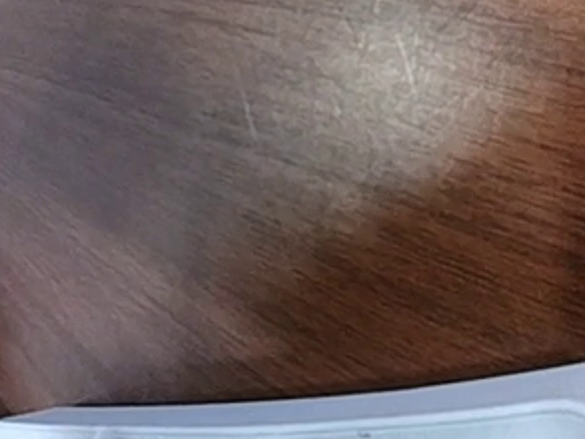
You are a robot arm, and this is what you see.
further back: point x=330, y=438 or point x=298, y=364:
point x=298, y=364
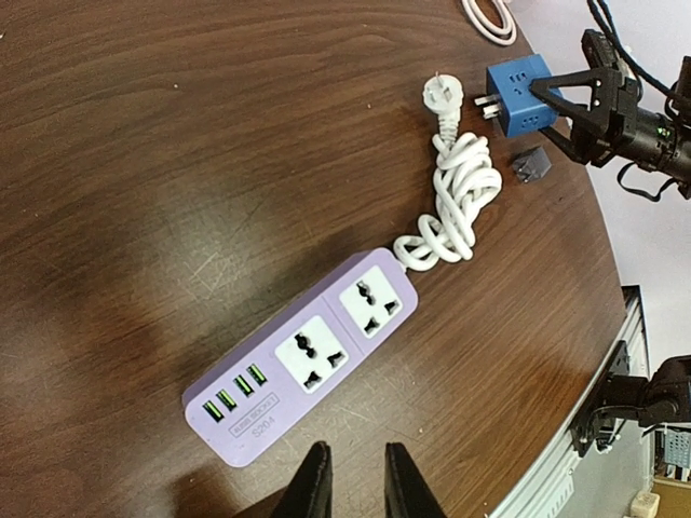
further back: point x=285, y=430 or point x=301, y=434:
point x=301, y=434
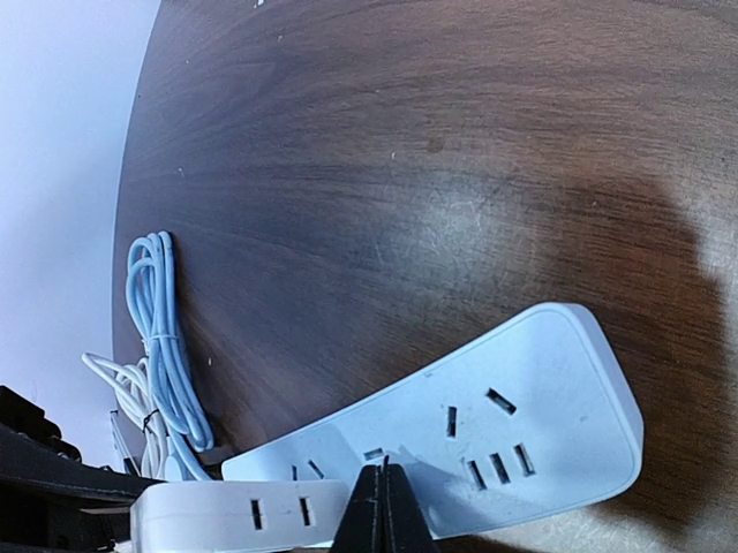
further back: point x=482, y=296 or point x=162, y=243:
point x=162, y=243
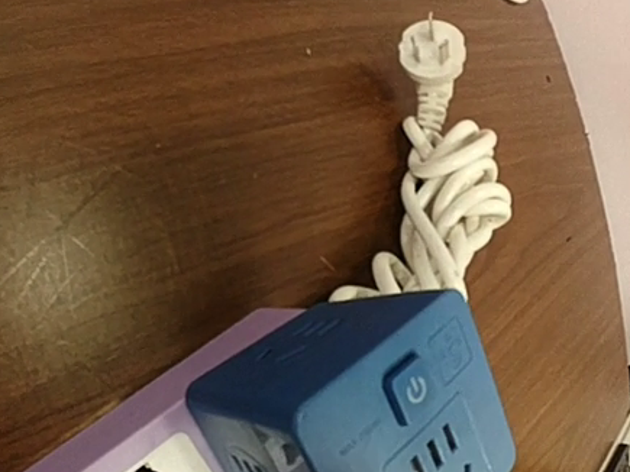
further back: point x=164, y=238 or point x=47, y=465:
point x=164, y=238
